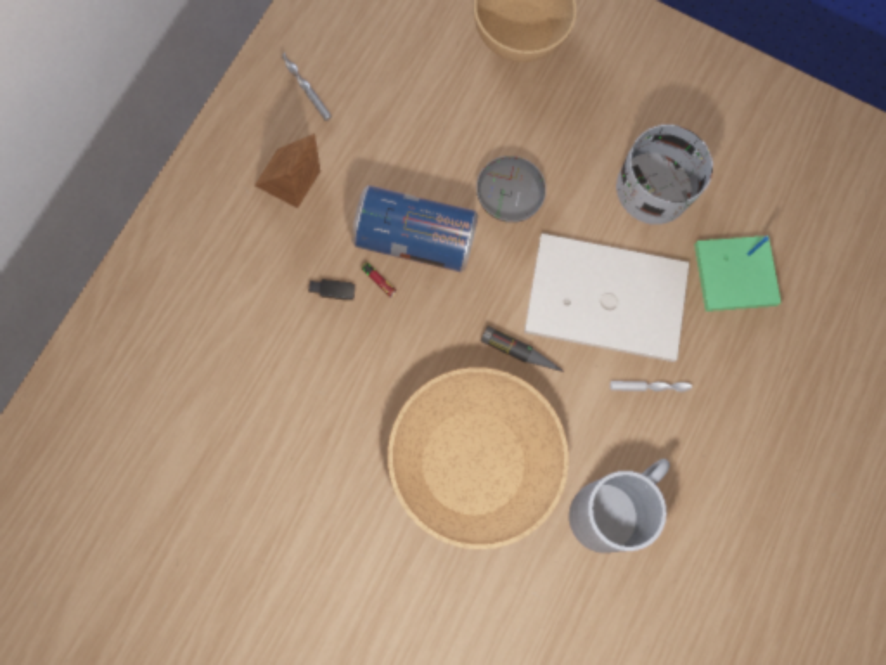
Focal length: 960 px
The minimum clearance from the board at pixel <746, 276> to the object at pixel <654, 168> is 3.4 centimeters.
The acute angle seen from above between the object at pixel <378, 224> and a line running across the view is 13°.
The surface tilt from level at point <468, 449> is 0°.
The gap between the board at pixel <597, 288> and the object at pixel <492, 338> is 1.3 centimeters.
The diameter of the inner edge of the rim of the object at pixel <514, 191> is 7.3 centimeters.
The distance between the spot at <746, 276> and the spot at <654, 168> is 15.5 centimeters.
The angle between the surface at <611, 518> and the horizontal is 0°.
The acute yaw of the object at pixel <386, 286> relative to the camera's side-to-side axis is 45°.
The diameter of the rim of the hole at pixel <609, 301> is 2.0 centimeters.
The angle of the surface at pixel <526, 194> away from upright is 90°.
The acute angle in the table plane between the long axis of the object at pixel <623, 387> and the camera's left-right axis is 1°.
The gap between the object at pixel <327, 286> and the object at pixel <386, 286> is 1.6 centimeters.
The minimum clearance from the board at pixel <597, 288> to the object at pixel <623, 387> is 2.3 centimeters.
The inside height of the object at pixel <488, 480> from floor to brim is 5.6 centimeters.
